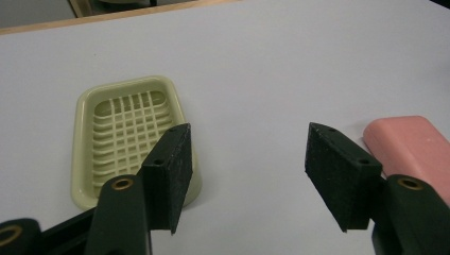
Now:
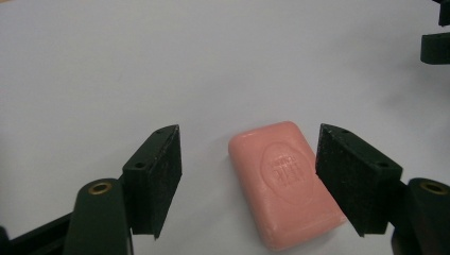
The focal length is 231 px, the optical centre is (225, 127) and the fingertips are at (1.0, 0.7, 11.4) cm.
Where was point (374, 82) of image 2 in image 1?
out of view
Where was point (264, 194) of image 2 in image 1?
[413, 161]
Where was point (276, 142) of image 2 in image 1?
[413, 128]
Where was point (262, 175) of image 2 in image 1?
[409, 148]
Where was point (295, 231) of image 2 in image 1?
[444, 188]
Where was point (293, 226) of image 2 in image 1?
[443, 186]
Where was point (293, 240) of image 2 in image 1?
[446, 195]
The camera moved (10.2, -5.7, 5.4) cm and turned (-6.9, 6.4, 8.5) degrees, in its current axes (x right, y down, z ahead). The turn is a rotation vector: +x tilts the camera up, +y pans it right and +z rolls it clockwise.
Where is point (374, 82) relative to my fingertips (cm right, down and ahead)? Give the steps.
Same point in image 1: out of view, so can't triangulate
Depth ≈ 22.9 cm
Right of the camera = (x − centre x) × depth ÷ focal length = (374 − 225) × 22.9 ÷ 231 = 14.8 cm
Down from the camera = (y − centre y) × depth ÷ focal length = (82 − 127) × 22.9 ÷ 231 = -4.5 cm
Offset = (right, down, depth) − fingertips = (14.8, -4.5, 22.9) − (1.0, 0.7, 11.4) = (13.8, -5.2, 11.5) cm
Would closing now pinch that exact spot? no
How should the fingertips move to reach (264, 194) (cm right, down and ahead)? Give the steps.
Same point in image 1: (413, 161)
Lens distortion: small
Corrected for the turn = (413, 161) rotated by (6.9, -6.4, -8.5) degrees = (374, 107)
Parallax in x = 374 − 264 = 110 px
Pixels from centre = 374 − 225 = 149 px
Depth = (focal length × move right − pixels from centre × move ahead) ÷ parallax = (231 × 10.2 − 149 × 5.4) ÷ 110 = (2356.2 − 804.6) ÷ 110 = 1551.6 ÷ 110 = 14.1 cm
Right of the camera = (x − centre x) × depth ÷ focal length = (264 − 225) × 14.1 ÷ 231 = 2.4 cm
Down from the camera = (y − centre y) × depth ÷ focal length = (194 − 127) × 14.1 ÷ 231 = 4.1 cm
Offset = (right, down, depth) − fingertips = (2.4, 4.1, 14.1) − (1.0, 0.7, 11.4) = (1.4, 3.4, 2.7) cm
Would closing now pinch that exact spot? no
